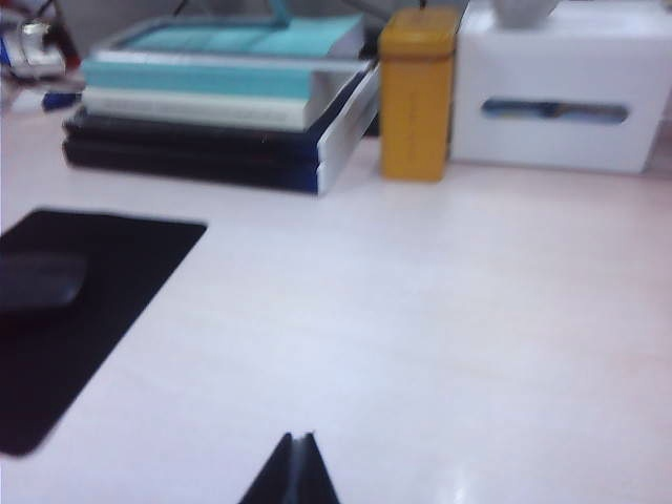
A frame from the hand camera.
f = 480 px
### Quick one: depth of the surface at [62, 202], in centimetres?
46.4 cm

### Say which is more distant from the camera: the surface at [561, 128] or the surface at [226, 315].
The surface at [561, 128]

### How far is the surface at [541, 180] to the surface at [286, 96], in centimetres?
24.8 cm

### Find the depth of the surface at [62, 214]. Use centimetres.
44.4 cm

